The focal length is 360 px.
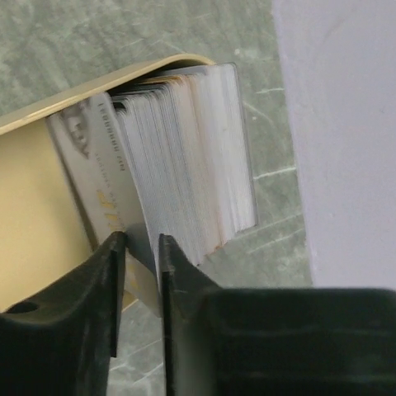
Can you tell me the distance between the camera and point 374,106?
0.251 metres

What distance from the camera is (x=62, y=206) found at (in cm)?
17.7

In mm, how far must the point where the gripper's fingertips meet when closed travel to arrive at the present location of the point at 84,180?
37

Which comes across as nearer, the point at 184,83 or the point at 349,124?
the point at 184,83

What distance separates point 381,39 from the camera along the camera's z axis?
22.7 cm

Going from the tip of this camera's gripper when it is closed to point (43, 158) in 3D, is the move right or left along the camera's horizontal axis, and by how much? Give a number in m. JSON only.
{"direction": "left", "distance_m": 0.052}

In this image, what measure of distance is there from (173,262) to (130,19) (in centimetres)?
14.3

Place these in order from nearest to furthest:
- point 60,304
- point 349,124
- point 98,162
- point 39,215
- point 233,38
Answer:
point 60,304, point 98,162, point 39,215, point 233,38, point 349,124

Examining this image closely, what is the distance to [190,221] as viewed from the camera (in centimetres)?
16.0

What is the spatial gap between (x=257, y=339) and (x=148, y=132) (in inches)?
4.43

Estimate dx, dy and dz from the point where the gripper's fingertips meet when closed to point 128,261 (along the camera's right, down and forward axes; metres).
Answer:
(-0.007, 0.010, 0.005)

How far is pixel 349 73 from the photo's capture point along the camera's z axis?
0.251 m

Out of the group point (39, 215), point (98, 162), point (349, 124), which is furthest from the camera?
point (349, 124)

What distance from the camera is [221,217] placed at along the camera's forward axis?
0.174 metres

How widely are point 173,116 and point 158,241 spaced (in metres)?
0.050

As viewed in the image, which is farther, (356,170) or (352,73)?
(356,170)

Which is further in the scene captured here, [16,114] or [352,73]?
[352,73]

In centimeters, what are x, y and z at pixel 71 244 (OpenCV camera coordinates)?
(-6.7, 2.5, 18.4)

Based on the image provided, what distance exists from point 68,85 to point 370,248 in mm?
268

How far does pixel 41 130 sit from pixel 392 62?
0.685 feet

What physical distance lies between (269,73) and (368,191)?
0.117 meters

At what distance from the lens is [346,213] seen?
31.2 cm

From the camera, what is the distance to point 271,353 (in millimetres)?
31

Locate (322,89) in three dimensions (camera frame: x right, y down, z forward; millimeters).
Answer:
(89, -79, 270)

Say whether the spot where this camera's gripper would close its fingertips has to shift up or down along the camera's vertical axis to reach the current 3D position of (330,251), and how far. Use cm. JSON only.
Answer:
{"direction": "down", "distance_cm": 3.1}

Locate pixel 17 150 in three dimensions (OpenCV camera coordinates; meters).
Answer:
(-0.084, -0.022, 0.157)

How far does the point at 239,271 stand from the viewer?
295mm
